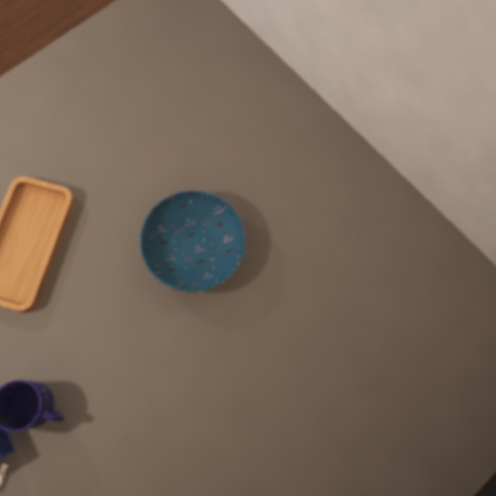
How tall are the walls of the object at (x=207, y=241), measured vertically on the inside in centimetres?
4
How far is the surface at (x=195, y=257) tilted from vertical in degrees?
90
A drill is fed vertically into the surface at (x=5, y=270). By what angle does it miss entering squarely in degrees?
0
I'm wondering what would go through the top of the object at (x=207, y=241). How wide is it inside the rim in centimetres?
17
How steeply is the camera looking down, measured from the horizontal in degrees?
74
